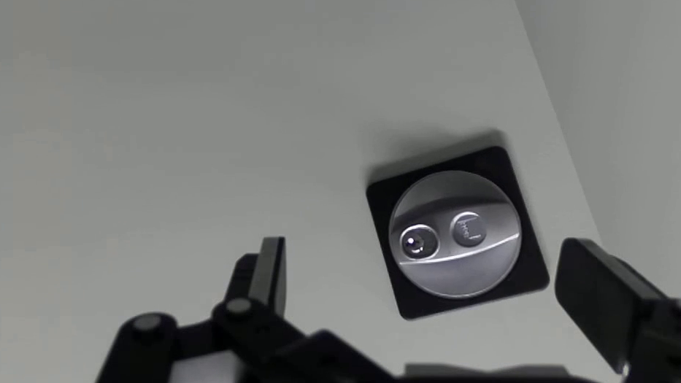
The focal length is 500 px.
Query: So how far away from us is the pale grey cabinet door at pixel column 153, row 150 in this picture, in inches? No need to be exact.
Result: 13 inches.
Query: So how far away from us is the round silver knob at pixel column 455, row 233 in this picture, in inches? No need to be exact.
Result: 12 inches.
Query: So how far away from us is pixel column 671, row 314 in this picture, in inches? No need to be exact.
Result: 5 inches.
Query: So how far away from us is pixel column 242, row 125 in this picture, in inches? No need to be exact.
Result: 13 inches.
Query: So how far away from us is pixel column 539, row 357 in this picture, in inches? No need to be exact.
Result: 13 inches.
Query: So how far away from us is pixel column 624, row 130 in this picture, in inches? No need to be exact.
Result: 13 inches.
